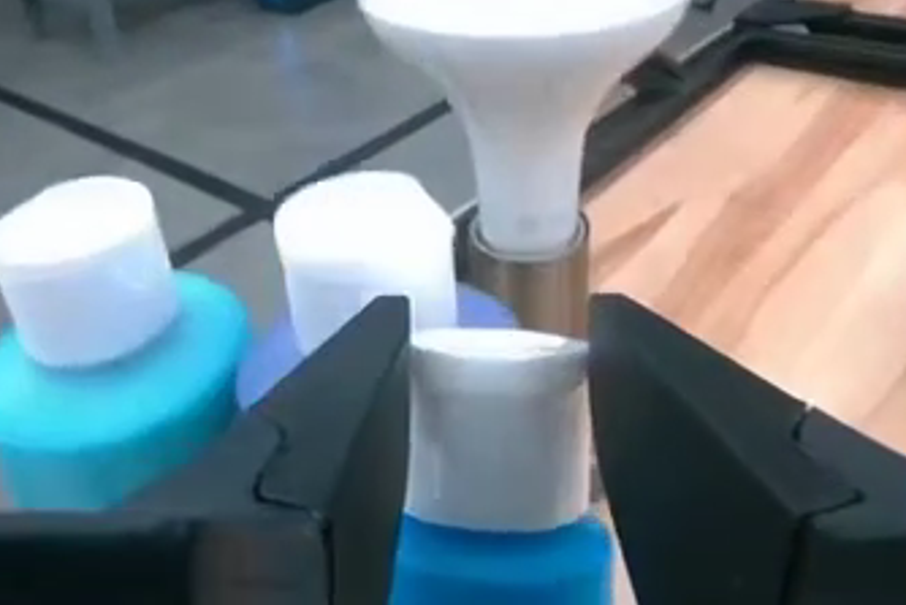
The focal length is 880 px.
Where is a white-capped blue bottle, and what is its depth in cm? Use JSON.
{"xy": [104, 378], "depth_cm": 14.4}
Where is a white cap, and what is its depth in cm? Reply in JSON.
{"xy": [74, 242], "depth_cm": 13.7}
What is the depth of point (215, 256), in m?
2.03
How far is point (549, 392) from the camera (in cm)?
10.0
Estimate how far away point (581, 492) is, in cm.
10.6
